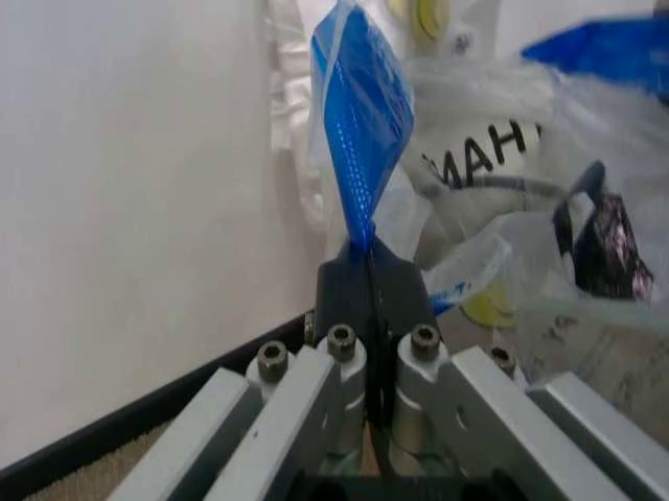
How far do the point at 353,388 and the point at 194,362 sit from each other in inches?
18.06

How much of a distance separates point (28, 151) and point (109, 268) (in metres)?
0.115

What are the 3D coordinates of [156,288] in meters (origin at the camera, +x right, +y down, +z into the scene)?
(-0.217, 0.034, 0.419)

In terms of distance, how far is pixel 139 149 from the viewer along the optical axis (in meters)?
0.350

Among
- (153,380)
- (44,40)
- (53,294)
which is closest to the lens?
(44,40)

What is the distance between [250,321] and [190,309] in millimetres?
86

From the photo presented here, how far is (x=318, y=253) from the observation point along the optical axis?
0.492 meters

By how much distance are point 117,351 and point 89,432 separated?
11.2cm

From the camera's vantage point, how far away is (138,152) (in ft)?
1.151

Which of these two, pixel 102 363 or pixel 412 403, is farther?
pixel 102 363

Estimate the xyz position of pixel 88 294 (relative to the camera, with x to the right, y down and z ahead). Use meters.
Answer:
(-0.282, 0.038, 0.390)

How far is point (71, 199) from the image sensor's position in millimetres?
344

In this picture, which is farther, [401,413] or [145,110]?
[145,110]

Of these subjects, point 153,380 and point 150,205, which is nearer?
point 150,205

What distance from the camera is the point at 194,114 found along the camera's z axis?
35.7 centimetres

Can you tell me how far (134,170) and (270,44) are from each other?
0.175 meters

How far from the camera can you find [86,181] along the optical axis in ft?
1.122

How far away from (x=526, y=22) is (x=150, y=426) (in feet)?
2.274

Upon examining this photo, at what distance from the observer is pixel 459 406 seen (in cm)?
7.5

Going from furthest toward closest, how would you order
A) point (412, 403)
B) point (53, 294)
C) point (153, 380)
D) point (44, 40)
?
point (153, 380) > point (53, 294) > point (44, 40) > point (412, 403)

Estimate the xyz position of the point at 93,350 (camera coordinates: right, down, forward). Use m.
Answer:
(-0.297, 0.093, 0.420)

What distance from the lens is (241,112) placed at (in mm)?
374

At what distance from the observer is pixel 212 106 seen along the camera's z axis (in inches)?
14.18
